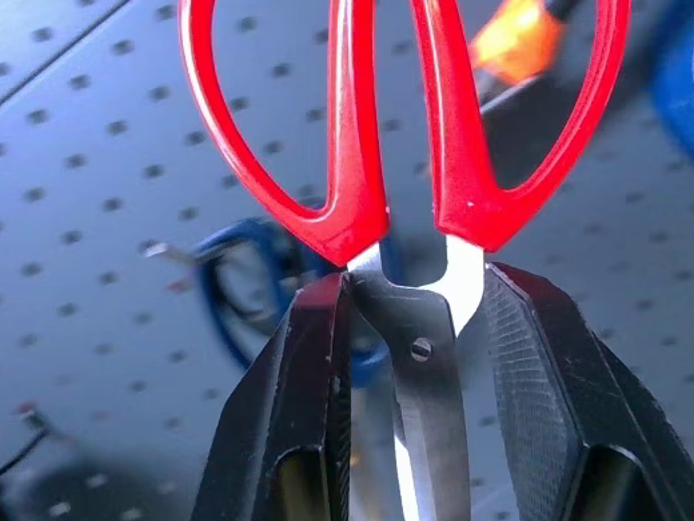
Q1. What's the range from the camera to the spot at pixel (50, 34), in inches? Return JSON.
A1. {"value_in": 10.1}

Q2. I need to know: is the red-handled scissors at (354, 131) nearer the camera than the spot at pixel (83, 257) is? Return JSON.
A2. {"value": true}

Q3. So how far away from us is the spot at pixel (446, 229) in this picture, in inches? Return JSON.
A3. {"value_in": 3.7}

